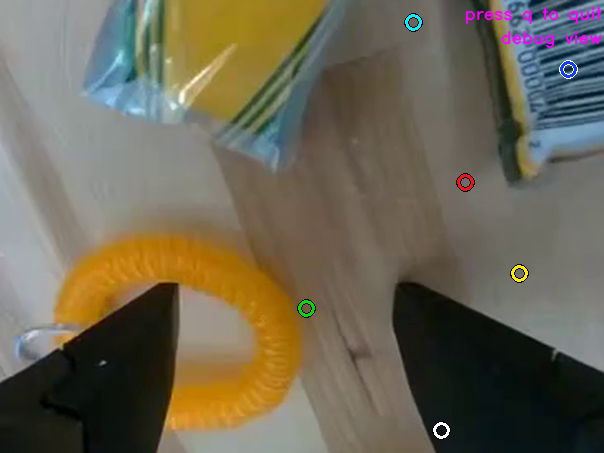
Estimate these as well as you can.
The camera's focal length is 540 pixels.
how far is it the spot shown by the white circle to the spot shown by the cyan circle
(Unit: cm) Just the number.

6.5

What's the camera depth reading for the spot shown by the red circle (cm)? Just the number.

9.5

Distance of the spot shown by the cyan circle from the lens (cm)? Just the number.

8.5

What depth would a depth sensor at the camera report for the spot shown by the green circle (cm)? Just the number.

10.8

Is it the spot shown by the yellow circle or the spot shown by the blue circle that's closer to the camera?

spot shown by the blue circle

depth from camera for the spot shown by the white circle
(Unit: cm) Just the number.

9.1

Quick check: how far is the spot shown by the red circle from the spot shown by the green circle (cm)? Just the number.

3.8

